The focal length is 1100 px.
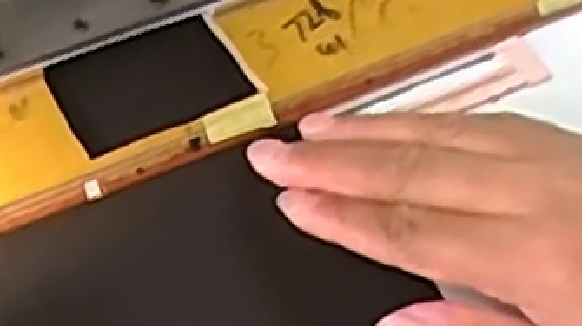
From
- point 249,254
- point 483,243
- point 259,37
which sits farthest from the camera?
point 259,37

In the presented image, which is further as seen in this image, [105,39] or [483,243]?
[105,39]

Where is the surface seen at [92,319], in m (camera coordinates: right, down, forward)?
(-0.060, 0.047, 0.326)

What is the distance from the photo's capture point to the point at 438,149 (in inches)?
13.36

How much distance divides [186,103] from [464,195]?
104mm

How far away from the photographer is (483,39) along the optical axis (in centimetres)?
40.6

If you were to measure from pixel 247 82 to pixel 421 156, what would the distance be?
7.8 centimetres

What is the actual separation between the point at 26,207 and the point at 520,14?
193 mm

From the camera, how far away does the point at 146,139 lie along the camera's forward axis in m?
0.360

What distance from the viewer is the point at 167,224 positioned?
13.74 inches

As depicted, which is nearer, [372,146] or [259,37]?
[372,146]

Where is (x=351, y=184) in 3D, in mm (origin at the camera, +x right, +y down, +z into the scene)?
(19, 7, 346)

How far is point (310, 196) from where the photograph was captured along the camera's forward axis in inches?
13.83

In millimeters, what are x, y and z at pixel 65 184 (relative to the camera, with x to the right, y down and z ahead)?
(-72, 7, 348)

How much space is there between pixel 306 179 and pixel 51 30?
101 mm

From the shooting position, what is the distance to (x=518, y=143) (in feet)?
1.115

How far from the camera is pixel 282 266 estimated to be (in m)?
0.349

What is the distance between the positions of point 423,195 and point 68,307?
11.2 centimetres

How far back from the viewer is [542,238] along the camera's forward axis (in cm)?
31.0

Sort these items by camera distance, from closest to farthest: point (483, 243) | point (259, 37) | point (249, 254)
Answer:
point (483, 243) → point (249, 254) → point (259, 37)

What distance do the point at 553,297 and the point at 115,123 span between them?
5.94 inches

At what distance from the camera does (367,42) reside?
394 mm
